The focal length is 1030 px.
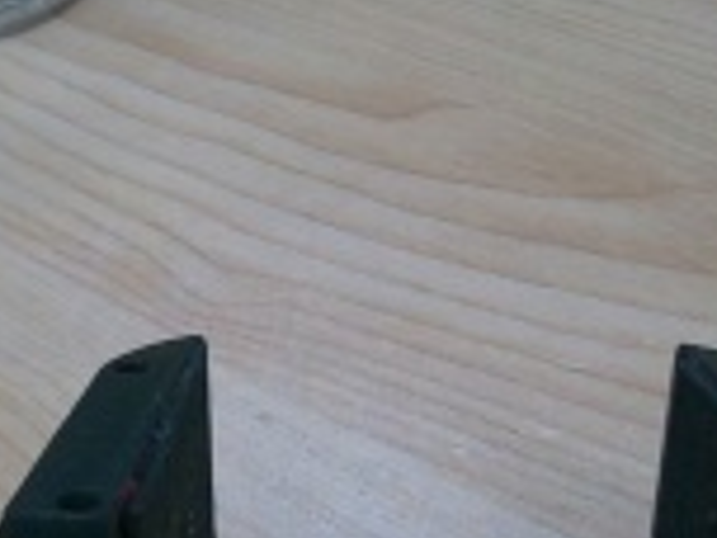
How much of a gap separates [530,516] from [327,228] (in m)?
0.072

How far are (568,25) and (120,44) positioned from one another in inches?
4.11

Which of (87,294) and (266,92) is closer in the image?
(87,294)

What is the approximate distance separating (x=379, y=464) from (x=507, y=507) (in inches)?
0.82

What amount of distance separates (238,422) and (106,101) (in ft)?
0.319

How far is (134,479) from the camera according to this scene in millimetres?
74

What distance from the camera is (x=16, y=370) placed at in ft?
0.574

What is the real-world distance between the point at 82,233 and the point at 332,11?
90 millimetres

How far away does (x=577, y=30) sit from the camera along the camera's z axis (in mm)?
244

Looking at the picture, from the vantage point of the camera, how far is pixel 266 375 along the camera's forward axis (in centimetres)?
17.2

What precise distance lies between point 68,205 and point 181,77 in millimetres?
46

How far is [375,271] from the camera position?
189 millimetres

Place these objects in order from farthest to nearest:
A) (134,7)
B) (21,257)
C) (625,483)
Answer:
1. (134,7)
2. (21,257)
3. (625,483)

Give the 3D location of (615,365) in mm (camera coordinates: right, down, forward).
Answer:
(43, 16, 171)

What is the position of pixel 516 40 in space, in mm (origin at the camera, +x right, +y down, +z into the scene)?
(36, -52, 242)

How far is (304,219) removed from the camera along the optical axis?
0.657 feet

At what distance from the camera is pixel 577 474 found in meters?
0.155

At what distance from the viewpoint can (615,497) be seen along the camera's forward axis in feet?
0.498

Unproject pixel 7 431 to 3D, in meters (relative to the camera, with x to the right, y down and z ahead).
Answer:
(-0.057, 0.027, 0.165)

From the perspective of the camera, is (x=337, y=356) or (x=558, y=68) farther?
(x=558, y=68)

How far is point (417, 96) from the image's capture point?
0.227 m

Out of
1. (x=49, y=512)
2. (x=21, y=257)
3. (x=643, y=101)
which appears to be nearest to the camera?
(x=49, y=512)

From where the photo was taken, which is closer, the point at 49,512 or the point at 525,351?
the point at 49,512
